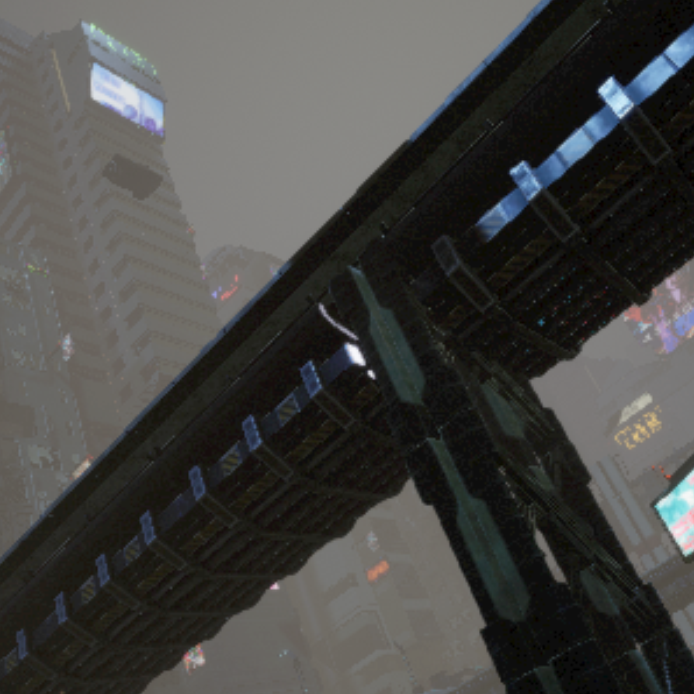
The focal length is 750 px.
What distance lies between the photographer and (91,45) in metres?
88.1

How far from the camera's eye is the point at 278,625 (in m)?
57.7

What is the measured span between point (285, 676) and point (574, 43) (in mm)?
54101

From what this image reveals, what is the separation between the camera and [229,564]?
12.6 metres

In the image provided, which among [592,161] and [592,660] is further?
[592,161]

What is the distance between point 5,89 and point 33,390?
4274 centimetres

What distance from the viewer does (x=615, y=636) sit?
30.2 ft

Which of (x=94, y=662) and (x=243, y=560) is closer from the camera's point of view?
(x=243, y=560)

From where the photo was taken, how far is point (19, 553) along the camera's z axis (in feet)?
45.6

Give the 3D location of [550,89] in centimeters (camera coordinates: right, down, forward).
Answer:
(244, -299, 888)

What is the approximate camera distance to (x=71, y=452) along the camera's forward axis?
58.3m

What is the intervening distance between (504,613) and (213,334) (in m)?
67.2

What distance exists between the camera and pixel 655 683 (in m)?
8.91

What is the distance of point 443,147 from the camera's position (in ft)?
32.0

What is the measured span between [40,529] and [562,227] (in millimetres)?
10198

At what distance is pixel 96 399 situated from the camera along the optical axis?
6605 cm

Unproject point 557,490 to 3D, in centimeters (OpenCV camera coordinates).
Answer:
(284, 192, 954)

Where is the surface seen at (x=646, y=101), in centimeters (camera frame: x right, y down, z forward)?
(338, -273, 828)

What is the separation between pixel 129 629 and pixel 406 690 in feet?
228

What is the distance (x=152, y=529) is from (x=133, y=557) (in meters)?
0.77

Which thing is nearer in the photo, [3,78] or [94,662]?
[94,662]

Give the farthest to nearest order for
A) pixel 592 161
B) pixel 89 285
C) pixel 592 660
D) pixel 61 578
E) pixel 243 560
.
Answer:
1. pixel 89 285
2. pixel 61 578
3. pixel 243 560
4. pixel 592 161
5. pixel 592 660

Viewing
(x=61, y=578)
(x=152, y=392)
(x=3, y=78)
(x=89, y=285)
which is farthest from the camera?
(x=3, y=78)
